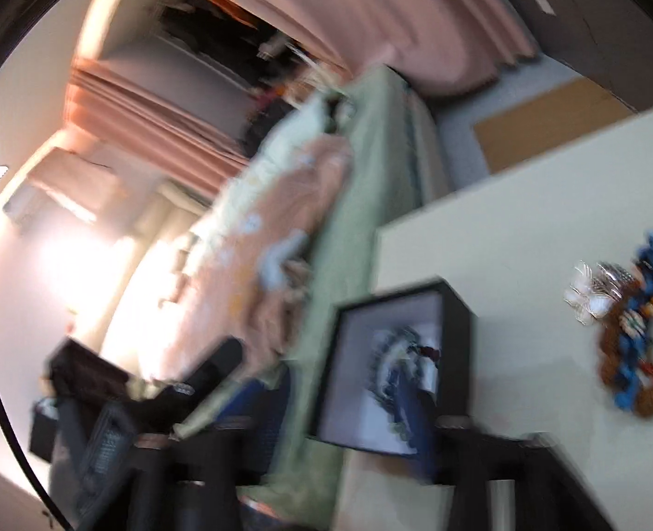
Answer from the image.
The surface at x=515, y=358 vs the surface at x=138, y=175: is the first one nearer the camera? yes
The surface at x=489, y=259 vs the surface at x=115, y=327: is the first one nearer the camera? yes
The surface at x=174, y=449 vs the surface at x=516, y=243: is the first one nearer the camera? yes
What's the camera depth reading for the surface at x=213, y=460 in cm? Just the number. 5.9
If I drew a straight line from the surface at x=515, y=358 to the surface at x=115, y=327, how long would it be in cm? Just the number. 227.2
